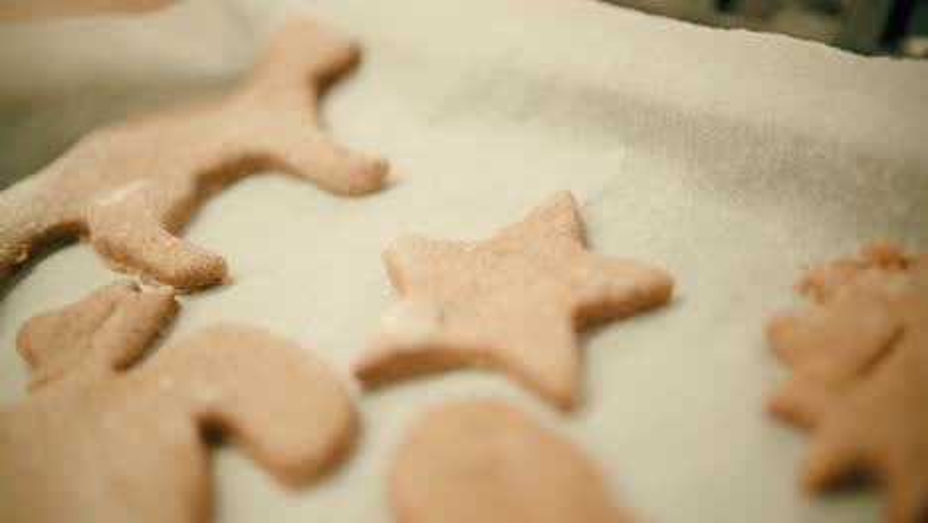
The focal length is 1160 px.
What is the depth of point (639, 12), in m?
0.267
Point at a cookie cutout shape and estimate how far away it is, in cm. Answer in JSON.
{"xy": [506, 304], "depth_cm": 21.6}
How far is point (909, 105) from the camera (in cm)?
22.8
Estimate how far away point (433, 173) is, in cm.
26.8
